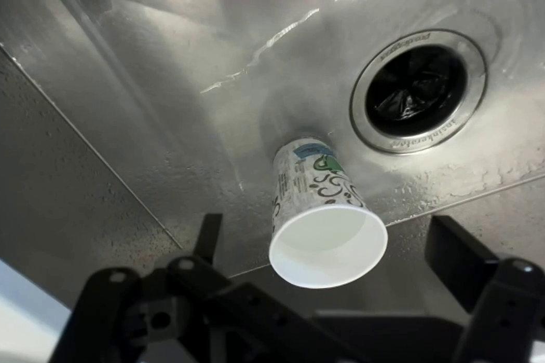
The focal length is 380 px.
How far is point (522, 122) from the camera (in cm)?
34.8
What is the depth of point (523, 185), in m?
0.39
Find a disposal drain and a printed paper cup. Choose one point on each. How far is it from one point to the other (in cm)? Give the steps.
Disposal drain: pixel (416, 93), depth ~ 33.9 cm
Printed paper cup: pixel (325, 220), depth ~ 27.9 cm
Offset in the image plane ~ 14.1 cm
Depth offset = 33.9 - 27.9 = 6.0 cm
Total distance = sqrt(offset in the image plane**2 + depth offset**2) = sqrt(14.1**2 + 6.0**2) = 15.3 cm
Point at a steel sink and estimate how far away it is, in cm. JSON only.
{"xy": [166, 171], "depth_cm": 36.4}
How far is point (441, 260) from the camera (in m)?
0.15
